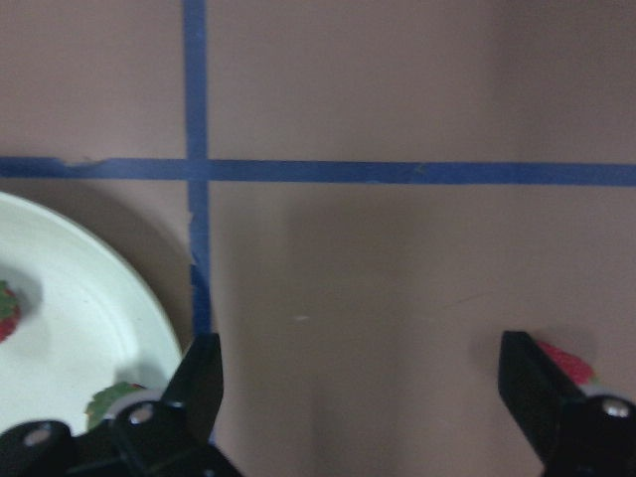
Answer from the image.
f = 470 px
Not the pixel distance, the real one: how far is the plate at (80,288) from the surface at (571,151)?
9.1 inches
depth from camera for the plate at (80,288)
8.7 inches
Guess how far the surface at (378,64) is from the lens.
7.7 inches
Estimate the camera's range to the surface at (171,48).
7.7 inches
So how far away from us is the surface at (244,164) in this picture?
8.2 inches
